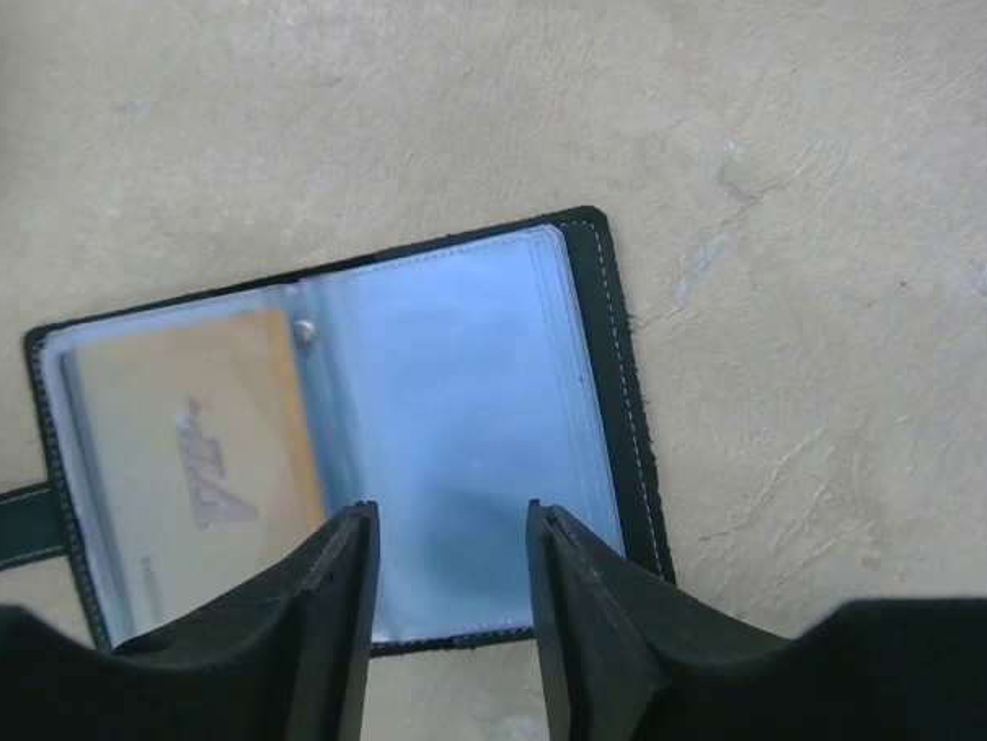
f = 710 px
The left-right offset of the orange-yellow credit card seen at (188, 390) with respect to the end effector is 7 centimetres left.
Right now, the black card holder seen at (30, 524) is 13 centimetres from the gripper tips.
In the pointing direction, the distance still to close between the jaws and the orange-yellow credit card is 3 centimetres.
